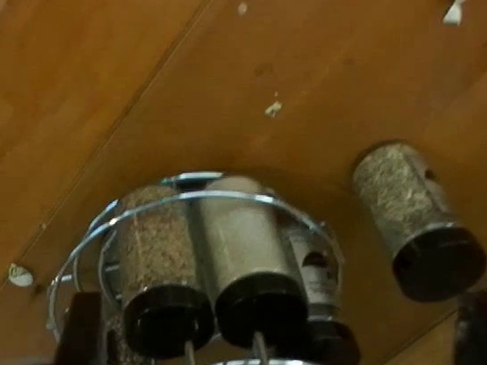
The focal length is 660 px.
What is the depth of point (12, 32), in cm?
31.4
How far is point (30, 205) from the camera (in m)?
0.384
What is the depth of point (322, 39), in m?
0.335
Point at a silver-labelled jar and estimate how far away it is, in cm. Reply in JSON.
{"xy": [437, 252], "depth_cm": 32.2}
